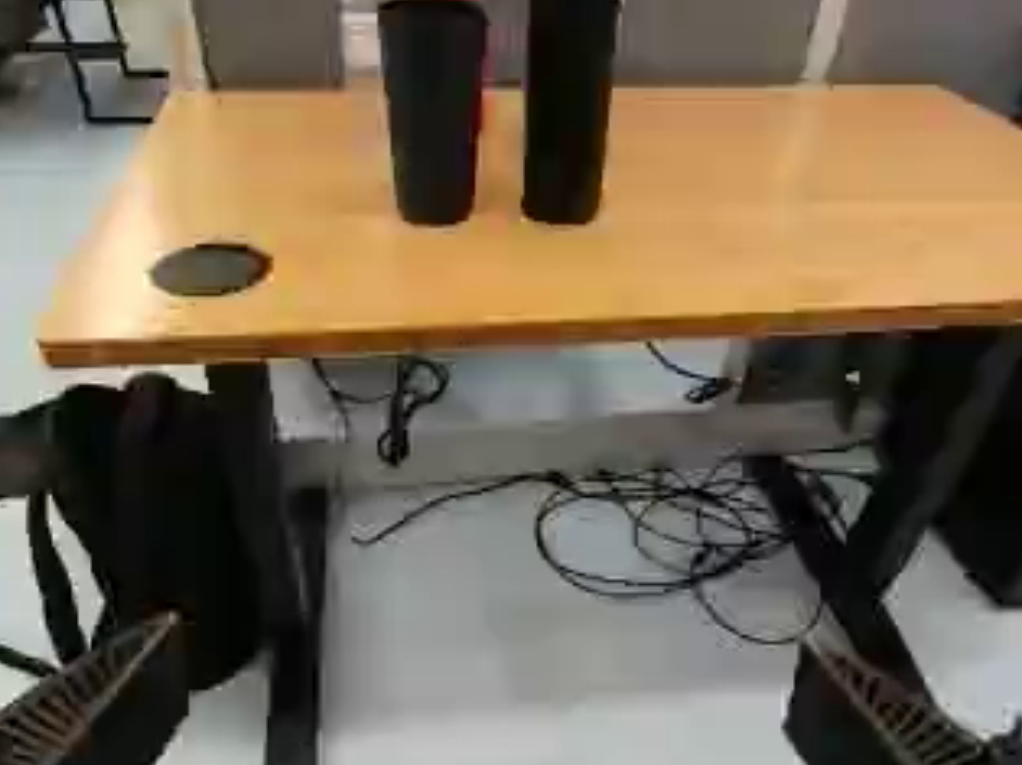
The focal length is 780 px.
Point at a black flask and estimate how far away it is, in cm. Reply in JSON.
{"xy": [571, 66], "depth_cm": 61.5}
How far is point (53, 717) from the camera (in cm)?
14.0
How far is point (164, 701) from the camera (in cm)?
17.3
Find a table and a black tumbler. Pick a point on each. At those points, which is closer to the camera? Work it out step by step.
Table: pixel (782, 187), depth ≈ 78.8 cm
Black tumbler: pixel (431, 118), depth ≈ 63.1 cm
Depths: 63.1 < 78.8
Closer to the camera: black tumbler
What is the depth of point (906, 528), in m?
1.136
